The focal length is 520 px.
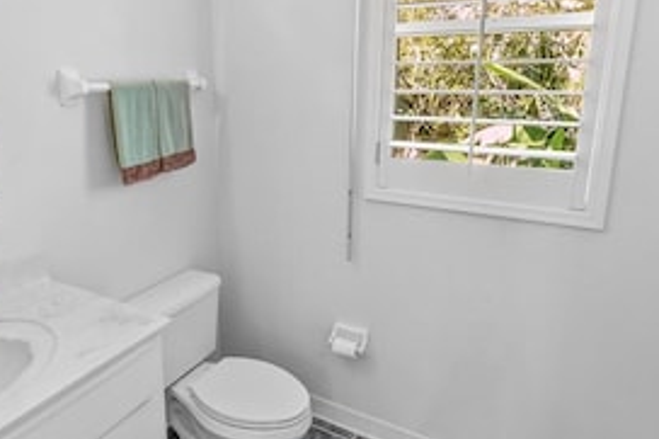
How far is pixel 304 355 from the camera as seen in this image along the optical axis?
2.18m

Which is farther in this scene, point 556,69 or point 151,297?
point 151,297

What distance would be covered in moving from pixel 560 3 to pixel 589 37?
123 millimetres

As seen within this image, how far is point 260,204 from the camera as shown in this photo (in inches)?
81.5

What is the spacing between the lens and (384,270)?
75.9 inches

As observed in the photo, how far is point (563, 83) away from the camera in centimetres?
155

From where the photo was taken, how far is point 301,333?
215 cm

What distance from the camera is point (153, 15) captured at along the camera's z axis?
1673mm

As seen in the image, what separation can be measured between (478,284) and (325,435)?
893 millimetres

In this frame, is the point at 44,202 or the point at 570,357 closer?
the point at 44,202

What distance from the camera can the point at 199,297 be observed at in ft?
6.17

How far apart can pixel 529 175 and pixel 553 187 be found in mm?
75

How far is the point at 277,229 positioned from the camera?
207 centimetres

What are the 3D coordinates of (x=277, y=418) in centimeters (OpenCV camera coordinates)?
(-18, 61, 166)

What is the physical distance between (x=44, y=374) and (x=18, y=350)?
0.68 feet

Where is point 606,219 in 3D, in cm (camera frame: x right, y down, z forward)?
(77, -2, 159)

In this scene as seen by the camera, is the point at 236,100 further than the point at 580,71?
Yes

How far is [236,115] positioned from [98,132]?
0.59m

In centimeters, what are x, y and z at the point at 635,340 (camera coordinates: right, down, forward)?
(87, 34, 165)

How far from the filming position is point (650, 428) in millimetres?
1714

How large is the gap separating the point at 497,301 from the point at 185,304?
1.06 m
